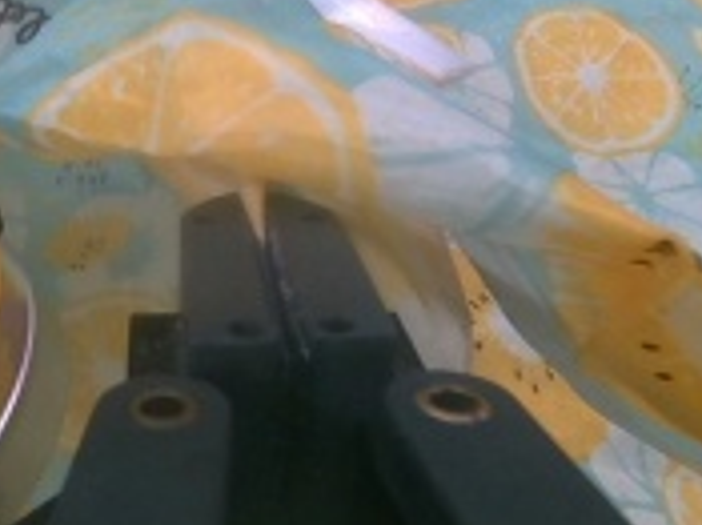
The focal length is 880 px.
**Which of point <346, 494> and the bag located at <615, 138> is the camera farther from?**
The bag located at <615, 138>

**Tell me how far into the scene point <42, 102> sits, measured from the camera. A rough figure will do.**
14 centimetres

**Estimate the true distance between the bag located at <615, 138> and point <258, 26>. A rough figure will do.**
15 centimetres

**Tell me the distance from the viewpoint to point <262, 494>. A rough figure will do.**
8 centimetres

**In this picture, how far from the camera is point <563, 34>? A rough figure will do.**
28 centimetres

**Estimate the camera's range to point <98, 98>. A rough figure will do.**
13 centimetres

